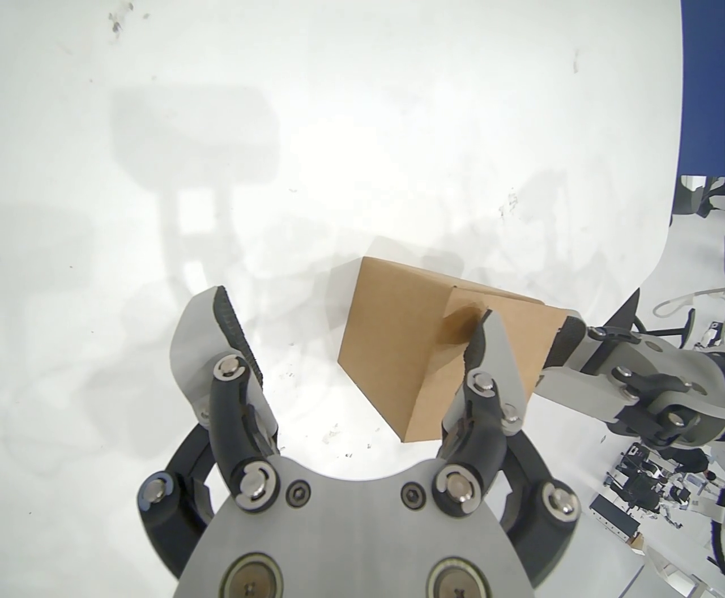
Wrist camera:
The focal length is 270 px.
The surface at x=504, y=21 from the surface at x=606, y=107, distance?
approx. 17.1 centimetres

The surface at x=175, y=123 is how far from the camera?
approx. 11.6 centimetres

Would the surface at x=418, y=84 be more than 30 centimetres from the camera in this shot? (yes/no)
no

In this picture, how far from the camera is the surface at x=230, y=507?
approx. 5.6 centimetres

